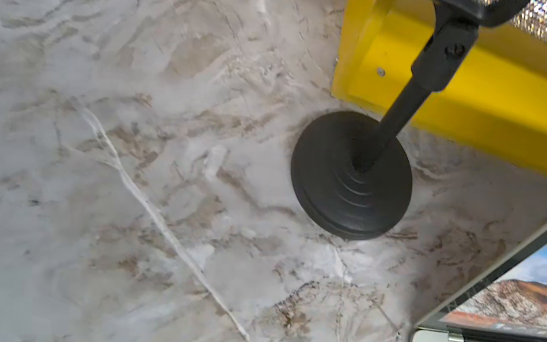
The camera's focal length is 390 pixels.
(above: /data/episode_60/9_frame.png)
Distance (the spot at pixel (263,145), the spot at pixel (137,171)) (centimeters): 9.8
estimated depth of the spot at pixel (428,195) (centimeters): 35.0
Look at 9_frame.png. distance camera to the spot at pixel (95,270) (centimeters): 27.7
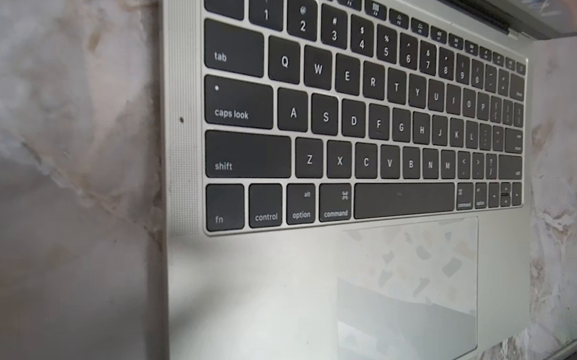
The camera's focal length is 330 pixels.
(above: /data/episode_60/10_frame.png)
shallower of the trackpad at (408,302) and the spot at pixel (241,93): spot at pixel (241,93)
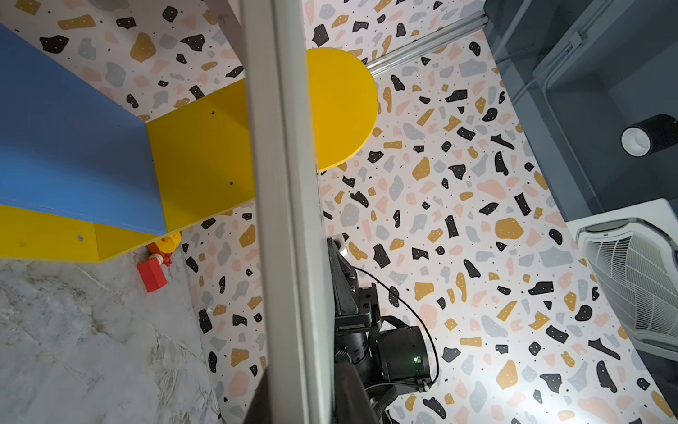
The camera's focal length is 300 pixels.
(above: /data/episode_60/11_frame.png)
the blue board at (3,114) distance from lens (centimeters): 26.6
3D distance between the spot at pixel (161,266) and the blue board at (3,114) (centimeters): 42.4
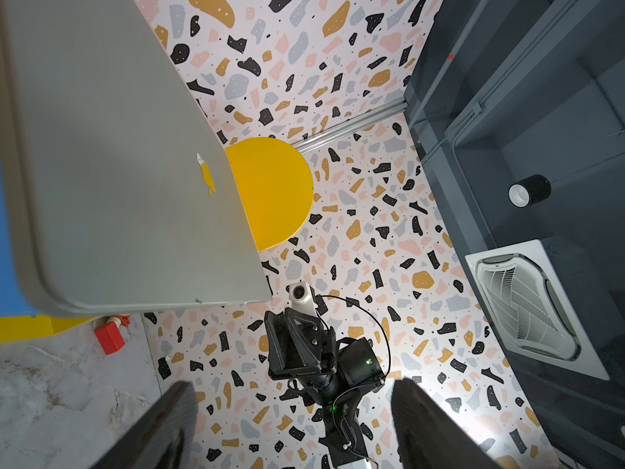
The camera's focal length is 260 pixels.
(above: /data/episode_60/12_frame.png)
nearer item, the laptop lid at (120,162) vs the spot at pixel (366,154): laptop lid at (120,162)
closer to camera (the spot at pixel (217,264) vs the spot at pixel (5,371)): spot at pixel (217,264)
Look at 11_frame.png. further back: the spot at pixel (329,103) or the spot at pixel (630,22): spot at pixel (630,22)
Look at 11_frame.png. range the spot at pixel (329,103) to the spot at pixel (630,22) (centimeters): 233.5
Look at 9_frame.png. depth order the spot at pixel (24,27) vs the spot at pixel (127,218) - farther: spot at pixel (24,27)
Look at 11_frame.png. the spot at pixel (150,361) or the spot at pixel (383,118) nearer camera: spot at pixel (150,361)
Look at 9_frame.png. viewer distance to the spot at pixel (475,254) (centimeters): 33.4
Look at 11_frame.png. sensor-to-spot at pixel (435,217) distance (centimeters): 78.9
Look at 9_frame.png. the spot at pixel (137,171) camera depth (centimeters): 31.1
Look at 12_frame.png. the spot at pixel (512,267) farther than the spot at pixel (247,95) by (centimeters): 141.8
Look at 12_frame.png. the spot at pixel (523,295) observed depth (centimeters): 192.2
